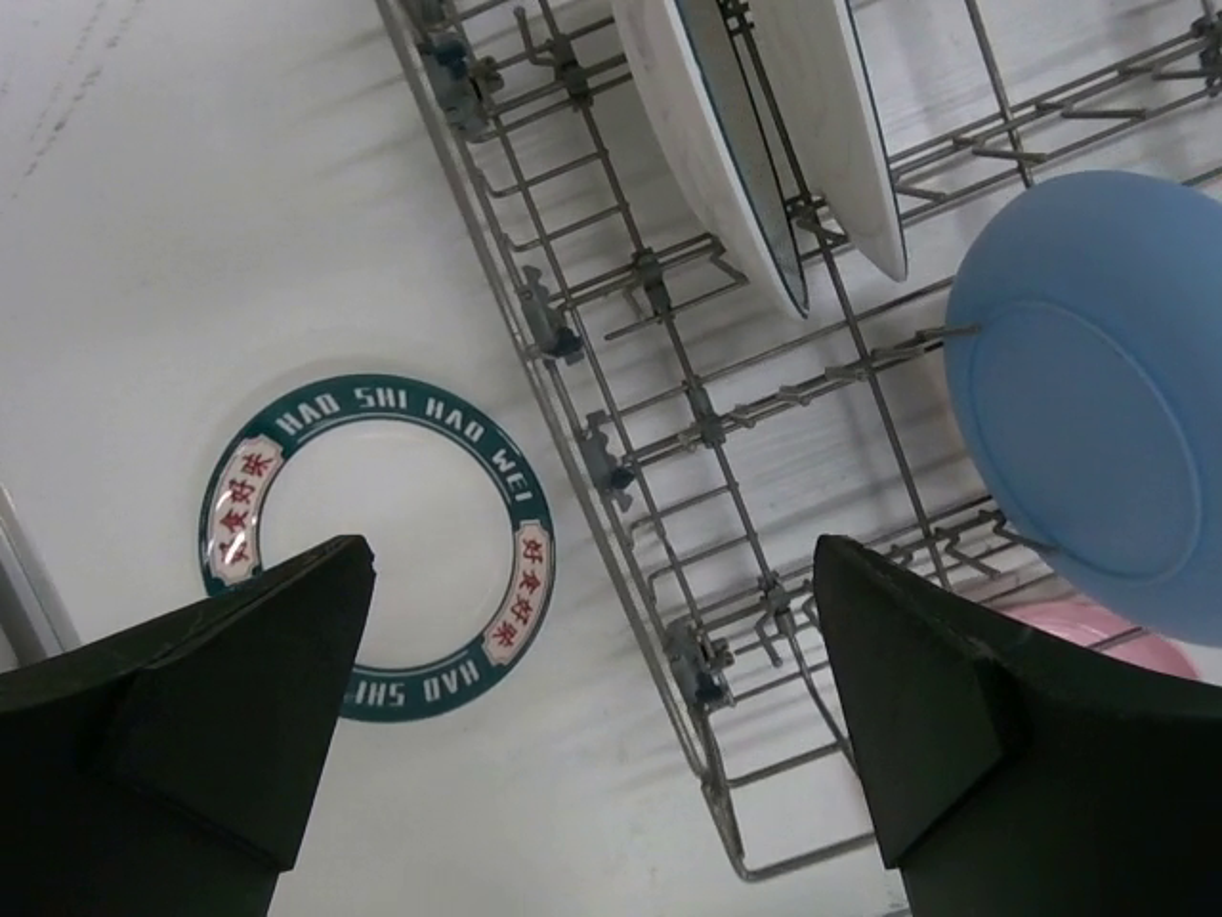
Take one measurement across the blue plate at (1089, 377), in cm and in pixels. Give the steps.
Actual size ≈ 17.0 cm
Opposite edges: (1084, 174), (1084, 591)
Size in the image = 591 − 174 = 417 px
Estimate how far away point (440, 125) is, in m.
0.401
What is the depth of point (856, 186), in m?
0.241
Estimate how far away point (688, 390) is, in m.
0.410
